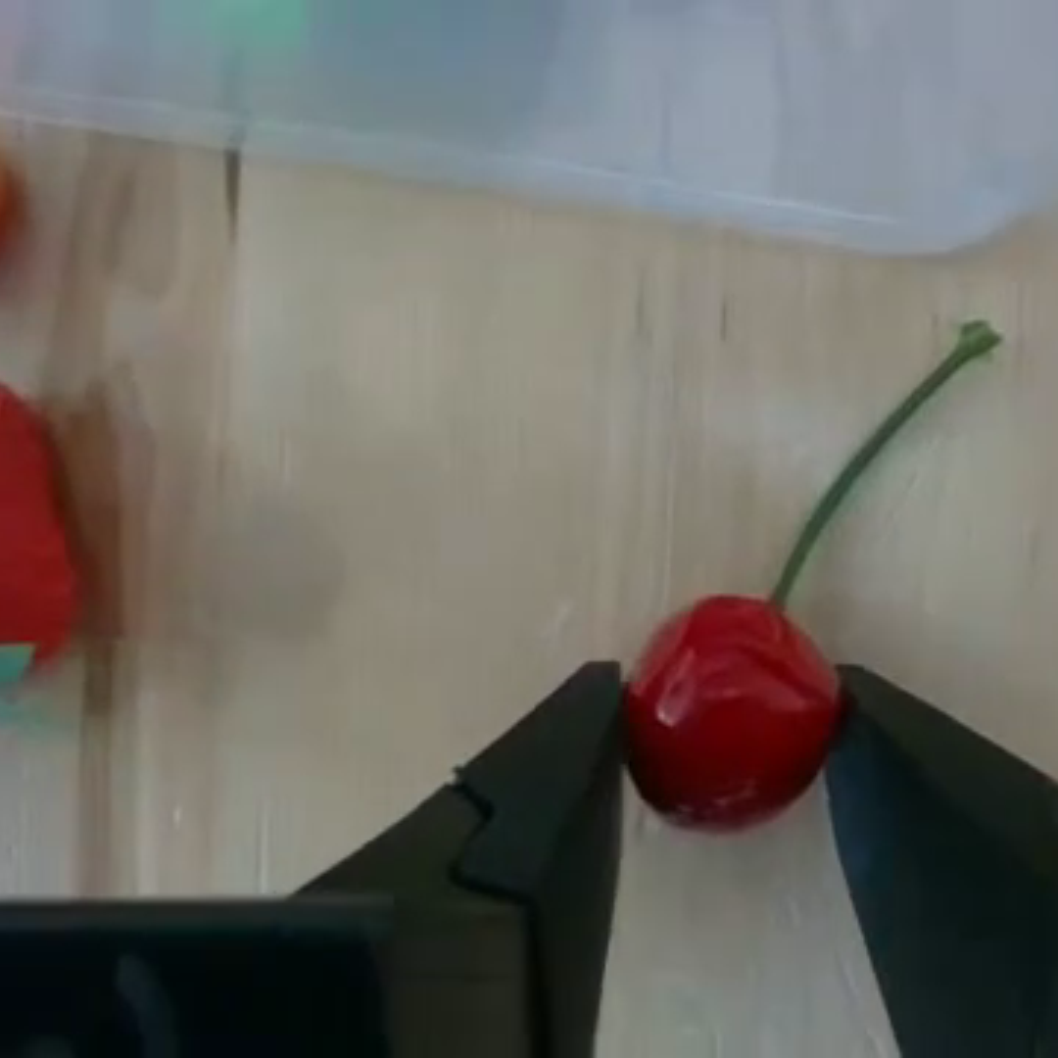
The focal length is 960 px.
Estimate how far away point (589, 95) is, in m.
0.113
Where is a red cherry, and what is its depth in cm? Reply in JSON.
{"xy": [730, 718], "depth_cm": 8.6}
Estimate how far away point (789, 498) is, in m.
0.112
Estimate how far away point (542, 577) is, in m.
0.112
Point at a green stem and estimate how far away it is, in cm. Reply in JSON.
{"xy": [977, 339], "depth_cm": 11.2}
